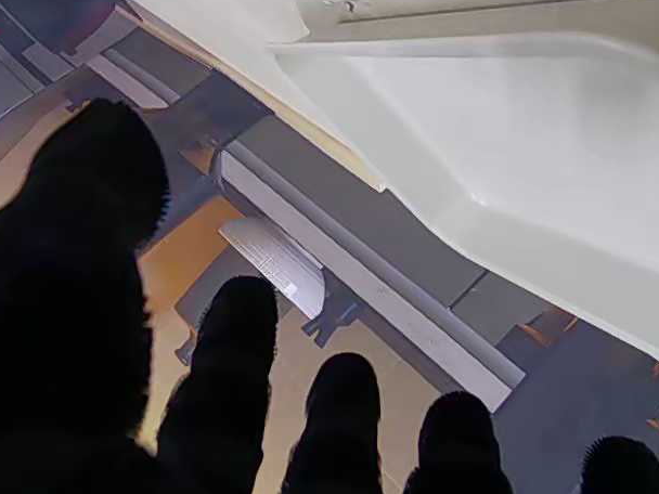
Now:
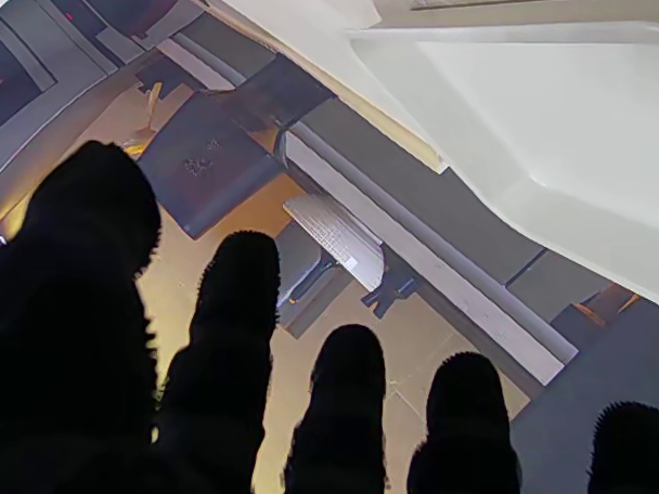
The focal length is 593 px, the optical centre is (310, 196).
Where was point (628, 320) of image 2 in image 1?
[572, 341]
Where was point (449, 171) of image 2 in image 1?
[387, 192]
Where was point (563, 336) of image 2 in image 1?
[510, 360]
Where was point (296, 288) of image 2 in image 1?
hidden
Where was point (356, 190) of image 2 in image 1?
[294, 211]
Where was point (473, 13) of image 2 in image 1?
[399, 25]
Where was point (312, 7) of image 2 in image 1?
[242, 20]
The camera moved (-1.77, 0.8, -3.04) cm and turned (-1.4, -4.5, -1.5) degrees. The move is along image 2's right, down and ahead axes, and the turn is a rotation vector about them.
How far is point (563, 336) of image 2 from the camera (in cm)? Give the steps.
Same point in image 1: (510, 360)
Lens distortion: small
Without the rotation = (510, 360) rotated by (1.4, 4.5, 1.5) degrees = (558, 355)
Shift in y = 355 − 336 = 19 px
Pixels from centre = 355 − 196 = 159 px
Depth = (focal length × move down − pixels from centre × move ahead) / shift = (593 × 0.8 − 159 × (-3.04)) / 19 = (474.4 − (-483.36)) / 19 = 957.76 / 19 = 50.4 cm
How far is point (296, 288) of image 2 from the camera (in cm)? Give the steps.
Same point in image 1: hidden, so can't triangulate
Depth by eye ≈ 62.1 cm
